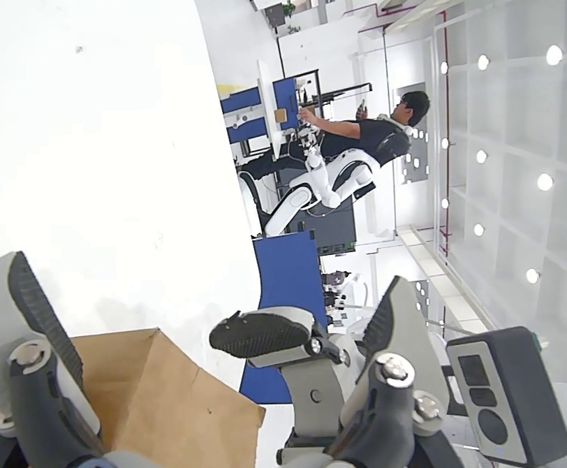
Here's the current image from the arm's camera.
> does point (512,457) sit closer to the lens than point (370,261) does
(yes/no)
Yes.
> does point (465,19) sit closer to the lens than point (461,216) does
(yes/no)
Yes.
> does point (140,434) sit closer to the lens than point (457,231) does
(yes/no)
Yes.
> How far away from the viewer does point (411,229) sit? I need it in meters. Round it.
7.1 meters.
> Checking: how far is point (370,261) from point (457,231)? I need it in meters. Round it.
1.7 meters.
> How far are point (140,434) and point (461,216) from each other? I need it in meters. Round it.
7.7 meters.
